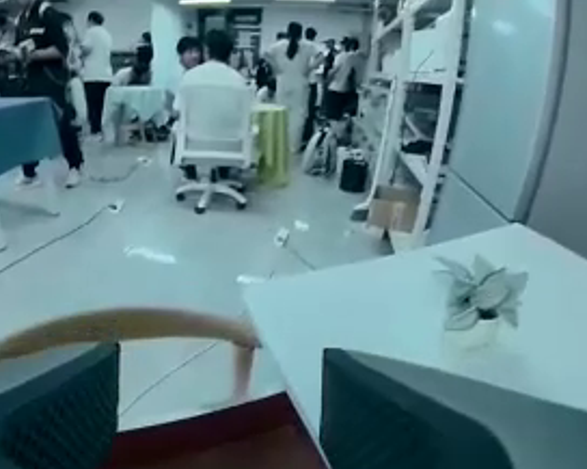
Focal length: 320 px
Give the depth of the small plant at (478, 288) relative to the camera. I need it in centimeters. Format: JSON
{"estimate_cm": 29.3}

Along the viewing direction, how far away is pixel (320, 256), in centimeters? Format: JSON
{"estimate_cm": 179.8}

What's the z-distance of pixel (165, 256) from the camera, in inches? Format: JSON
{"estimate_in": 62.8}

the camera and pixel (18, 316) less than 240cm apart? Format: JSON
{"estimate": true}

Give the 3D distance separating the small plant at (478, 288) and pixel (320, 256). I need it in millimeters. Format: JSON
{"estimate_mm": 1507}

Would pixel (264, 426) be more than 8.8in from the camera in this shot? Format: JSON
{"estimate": true}

